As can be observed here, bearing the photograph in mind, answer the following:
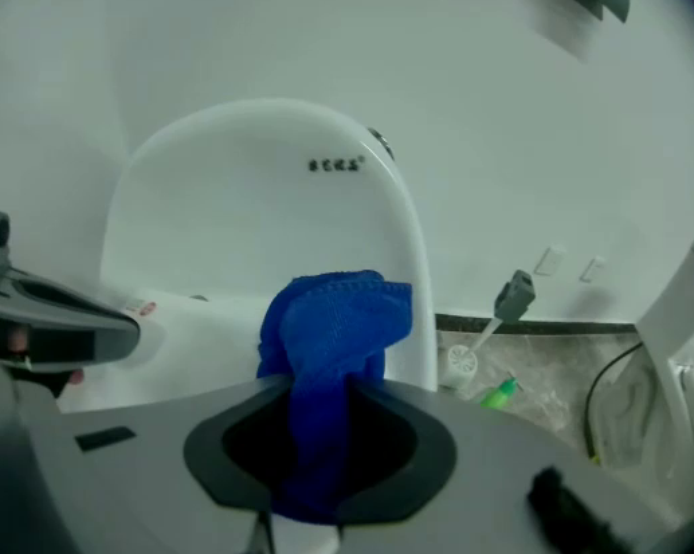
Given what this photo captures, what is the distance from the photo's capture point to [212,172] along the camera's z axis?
0.157m

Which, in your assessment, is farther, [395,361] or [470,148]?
[470,148]

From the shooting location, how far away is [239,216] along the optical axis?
17.6cm

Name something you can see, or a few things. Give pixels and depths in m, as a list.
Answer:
- blue cloth (337,314): 0.092 m

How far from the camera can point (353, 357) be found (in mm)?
87

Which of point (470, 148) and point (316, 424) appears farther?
point (470, 148)

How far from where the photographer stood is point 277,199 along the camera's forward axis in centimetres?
16.9

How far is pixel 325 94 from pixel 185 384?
0.471 m

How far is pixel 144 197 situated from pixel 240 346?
0.209 metres

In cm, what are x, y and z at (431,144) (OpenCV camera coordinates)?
(17.2, -25.8, 34.5)

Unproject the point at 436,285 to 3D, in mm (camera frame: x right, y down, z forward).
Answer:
(269, 24, 588)

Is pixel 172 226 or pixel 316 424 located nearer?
pixel 316 424

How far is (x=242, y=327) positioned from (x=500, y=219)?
56.7cm

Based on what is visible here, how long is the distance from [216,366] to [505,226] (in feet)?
2.022

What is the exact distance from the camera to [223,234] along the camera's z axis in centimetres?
18.3

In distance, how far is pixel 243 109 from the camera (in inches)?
5.40

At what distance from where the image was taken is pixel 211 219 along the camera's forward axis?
0.578 ft

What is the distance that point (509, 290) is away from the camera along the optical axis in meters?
0.369
